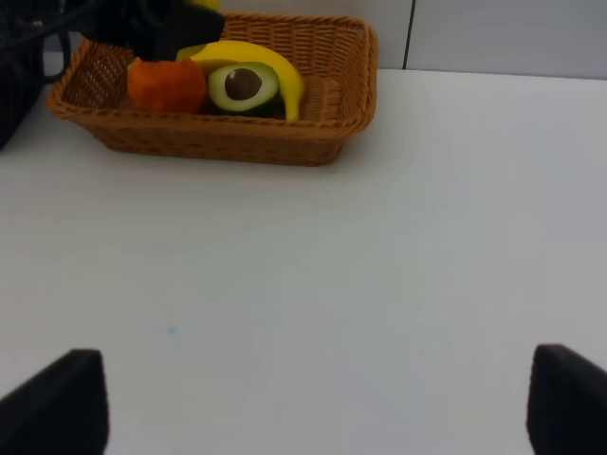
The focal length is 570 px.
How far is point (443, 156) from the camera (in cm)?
57.4
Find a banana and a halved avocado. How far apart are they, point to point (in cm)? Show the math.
Banana: at (220, 54), depth ≈ 60.3 cm
Halved avocado: at (243, 89), depth ≈ 55.7 cm
Offset across the image ≈ 5.5 cm
Depth offset = 60.3 − 55.7 = 4.6 cm
Total distance = √(offset across the image² + depth offset²) = √(5.5² + 4.6²) = 7.2 cm
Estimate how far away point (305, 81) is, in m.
0.652
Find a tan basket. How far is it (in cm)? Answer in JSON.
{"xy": [332, 49], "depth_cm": 63.3}
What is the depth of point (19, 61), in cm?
56.6
